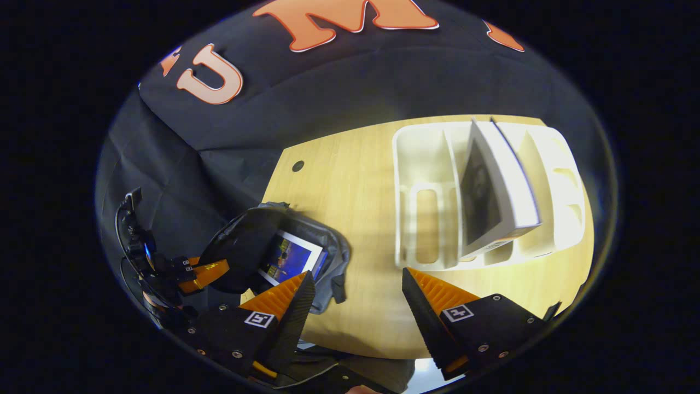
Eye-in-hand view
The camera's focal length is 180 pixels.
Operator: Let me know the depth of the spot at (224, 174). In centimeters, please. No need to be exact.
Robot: Around 79 centimeters.
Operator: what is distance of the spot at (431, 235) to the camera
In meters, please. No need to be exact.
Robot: That's 0.33 meters.
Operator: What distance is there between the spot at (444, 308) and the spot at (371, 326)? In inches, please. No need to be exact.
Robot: My estimate is 13 inches.
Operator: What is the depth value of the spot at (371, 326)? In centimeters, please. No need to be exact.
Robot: Around 29 centimeters.
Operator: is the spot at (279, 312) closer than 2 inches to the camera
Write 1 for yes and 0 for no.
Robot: 0
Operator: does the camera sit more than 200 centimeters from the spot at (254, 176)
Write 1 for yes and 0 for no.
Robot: 0
